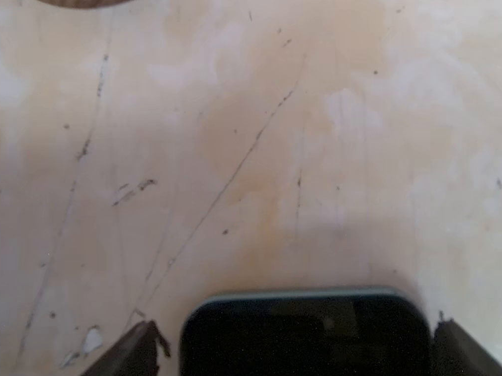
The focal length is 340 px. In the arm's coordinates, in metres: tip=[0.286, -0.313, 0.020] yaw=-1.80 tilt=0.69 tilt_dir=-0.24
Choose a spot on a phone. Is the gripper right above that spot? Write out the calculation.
Phone: pixel (306, 373)
Going straight down, the gripper lands at: (292, 335)
Error right in the image ≈ 0.004 m
Error up in the image ≈ -0.009 m
Image right, in the arm's axes = (cos(yaw), sin(yaw)) = (cos(-1.80), sin(-1.80)) = (-0.227, -0.974)
Image up, in the arm's axes = (-sin(yaw), cos(yaw)) = (0.974, -0.227)
Move = error right * image right + error up * image up = 0.004 * (-0.227, -0.974) + (-0.009) * (0.974, -0.227) = (-0.010, -0.002) m
New position = tip + move = (0.286, -0.313) + (-0.010, -0.002) = (0.276, -0.315) m
Distance to move = sqrt((-0.010)^2 + (-0.002)^2) = 0.010 m
Lined up (within 0.02 m)? 0.010 < 0.02, so yes
